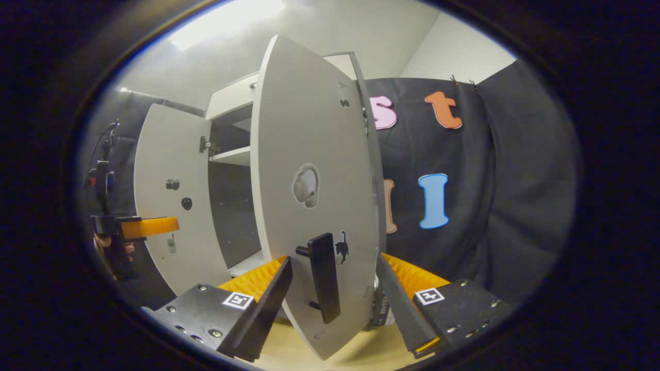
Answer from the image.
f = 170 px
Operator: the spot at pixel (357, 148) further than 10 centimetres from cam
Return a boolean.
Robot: true
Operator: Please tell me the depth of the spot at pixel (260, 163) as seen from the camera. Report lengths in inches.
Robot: 5.4
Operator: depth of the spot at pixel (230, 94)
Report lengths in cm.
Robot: 39.3
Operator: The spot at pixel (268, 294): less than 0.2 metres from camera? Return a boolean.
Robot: true
